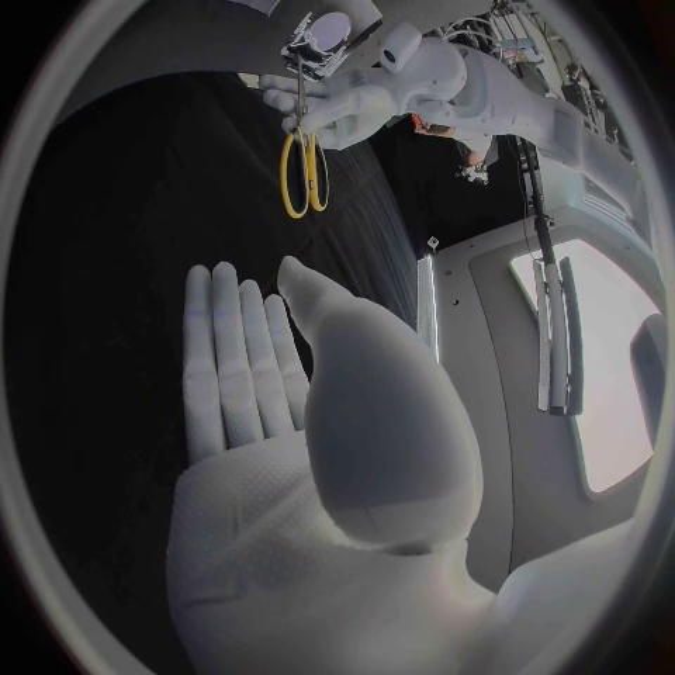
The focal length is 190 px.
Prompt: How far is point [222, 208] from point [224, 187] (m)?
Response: 0.064 m

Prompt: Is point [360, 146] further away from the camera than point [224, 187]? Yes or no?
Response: yes

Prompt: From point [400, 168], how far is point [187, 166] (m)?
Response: 2.461 m

